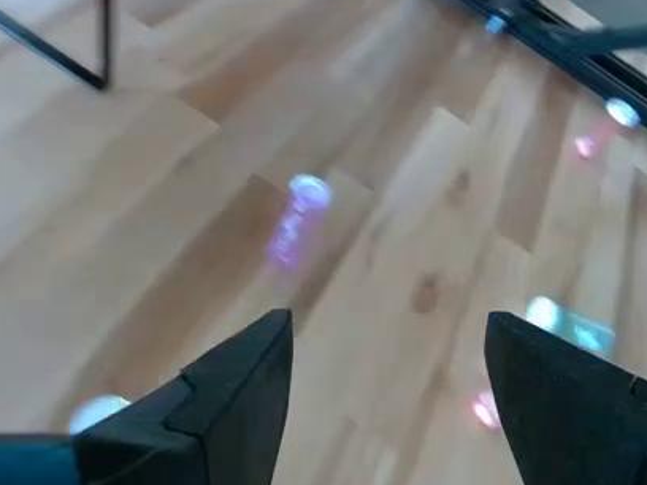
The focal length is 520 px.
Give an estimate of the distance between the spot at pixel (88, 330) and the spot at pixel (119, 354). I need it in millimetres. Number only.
21
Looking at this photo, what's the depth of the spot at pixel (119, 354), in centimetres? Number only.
27.9
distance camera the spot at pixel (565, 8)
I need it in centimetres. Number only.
63.7
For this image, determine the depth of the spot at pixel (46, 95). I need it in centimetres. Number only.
34.9
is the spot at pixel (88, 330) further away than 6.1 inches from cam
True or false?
true
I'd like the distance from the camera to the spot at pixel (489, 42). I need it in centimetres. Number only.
58.3
